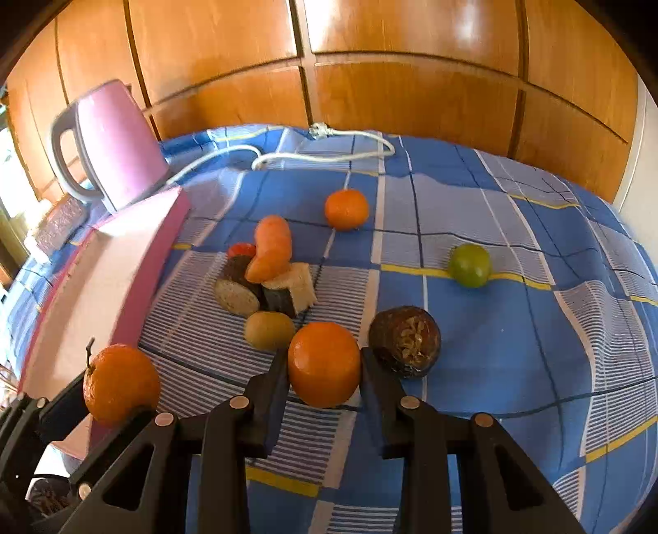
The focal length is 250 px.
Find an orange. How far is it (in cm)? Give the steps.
Position in the image: (323, 353)
Edge pixels: (288, 365), (360, 365)
Apparent span = 360 − 288 = 72 px
Physical span ≈ 3.1 cm
Distance = focal length × physical span ÷ apparent span = 250 × 3.1 ÷ 72 = 10.8 cm
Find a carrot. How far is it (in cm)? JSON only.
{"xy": [270, 262], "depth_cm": 14.0}
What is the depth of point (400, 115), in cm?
35.2
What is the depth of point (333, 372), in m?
0.10
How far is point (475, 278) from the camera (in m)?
0.15
